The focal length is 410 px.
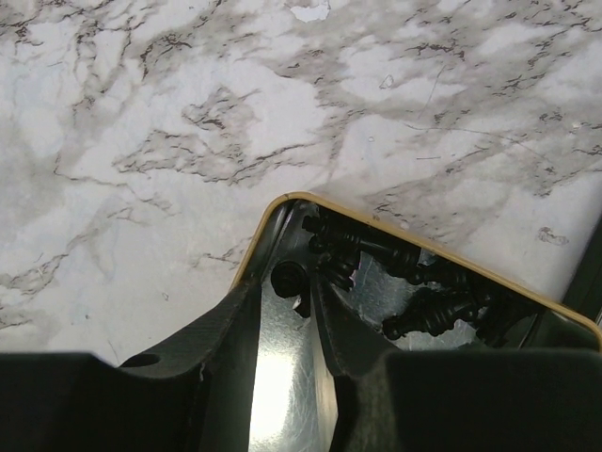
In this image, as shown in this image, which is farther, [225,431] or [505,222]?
[505,222]

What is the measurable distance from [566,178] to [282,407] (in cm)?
15.8

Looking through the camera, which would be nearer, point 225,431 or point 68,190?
point 225,431

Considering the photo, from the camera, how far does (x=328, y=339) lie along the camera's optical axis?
8.6 centimetres

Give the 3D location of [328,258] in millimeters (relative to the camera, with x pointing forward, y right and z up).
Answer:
(166, 11, -13)

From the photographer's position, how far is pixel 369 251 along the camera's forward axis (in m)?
0.161

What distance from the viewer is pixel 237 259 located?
188mm

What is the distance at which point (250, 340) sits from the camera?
0.391 ft

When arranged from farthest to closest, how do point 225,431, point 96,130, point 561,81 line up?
1. point 96,130
2. point 561,81
3. point 225,431

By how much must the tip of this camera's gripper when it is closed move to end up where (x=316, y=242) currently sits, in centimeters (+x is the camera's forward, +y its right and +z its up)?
(1.7, 1.2, 1.4)

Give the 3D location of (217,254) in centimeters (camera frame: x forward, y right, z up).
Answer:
(18.9, -3.8, -1.3)

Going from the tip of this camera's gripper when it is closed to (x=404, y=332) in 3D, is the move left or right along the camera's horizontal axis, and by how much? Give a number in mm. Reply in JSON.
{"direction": "right", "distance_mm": 51}

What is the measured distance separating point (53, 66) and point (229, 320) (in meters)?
0.169

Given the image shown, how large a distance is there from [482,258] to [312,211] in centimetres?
7.4

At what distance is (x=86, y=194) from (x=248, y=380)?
0.132 m

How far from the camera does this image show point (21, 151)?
0.652ft

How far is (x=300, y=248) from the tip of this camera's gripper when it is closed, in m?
0.030

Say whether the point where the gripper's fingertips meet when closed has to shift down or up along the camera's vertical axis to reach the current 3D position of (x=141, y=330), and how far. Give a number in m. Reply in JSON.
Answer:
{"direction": "down", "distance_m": 0.030}

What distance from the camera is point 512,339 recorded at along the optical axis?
0.168 metres

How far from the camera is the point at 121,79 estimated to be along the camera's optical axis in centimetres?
18.8

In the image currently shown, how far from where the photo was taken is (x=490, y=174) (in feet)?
0.549

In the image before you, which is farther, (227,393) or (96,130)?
(96,130)

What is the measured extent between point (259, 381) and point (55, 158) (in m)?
0.144

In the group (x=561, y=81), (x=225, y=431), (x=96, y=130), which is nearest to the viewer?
(x=225, y=431)

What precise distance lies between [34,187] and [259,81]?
12.3cm

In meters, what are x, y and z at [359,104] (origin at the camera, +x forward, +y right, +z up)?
(0.173, 0.025, 0.052)

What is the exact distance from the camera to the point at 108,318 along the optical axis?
0.200m
